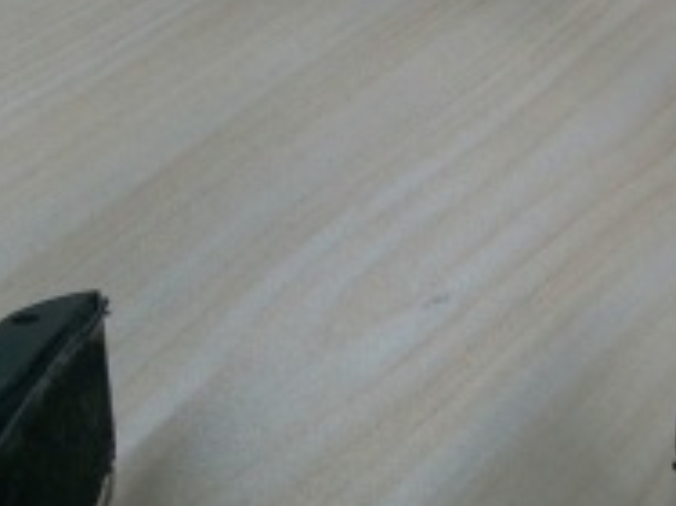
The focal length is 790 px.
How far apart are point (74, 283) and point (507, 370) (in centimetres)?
7.1

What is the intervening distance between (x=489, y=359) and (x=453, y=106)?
5.2cm

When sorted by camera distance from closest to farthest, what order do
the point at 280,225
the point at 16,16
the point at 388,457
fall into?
the point at 388,457
the point at 280,225
the point at 16,16

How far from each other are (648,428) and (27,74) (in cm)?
12.7

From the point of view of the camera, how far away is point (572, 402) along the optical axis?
119 millimetres

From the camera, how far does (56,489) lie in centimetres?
7.8

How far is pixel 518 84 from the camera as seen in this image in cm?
15.3

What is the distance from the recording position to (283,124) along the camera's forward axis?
146mm

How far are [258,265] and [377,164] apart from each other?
0.097ft

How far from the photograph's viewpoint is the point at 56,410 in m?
0.077

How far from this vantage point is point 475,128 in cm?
14.7

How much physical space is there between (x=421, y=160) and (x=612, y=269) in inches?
1.51

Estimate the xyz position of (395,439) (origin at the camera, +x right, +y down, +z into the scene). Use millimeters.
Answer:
(9, 28, 116)

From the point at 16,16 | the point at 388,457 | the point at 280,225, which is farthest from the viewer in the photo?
the point at 16,16

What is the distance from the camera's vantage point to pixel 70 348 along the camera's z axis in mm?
82

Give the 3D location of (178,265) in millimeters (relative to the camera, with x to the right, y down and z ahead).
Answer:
(-26, 2, 130)

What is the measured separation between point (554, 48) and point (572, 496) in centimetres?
9.0

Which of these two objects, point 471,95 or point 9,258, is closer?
point 9,258

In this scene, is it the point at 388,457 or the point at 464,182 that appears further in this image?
the point at 464,182

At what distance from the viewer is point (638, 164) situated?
0.144 m

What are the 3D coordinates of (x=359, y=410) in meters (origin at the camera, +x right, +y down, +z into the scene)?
(0.003, 0.024, 0.118)

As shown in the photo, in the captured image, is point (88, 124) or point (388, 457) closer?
point (388, 457)

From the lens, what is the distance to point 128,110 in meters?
0.147
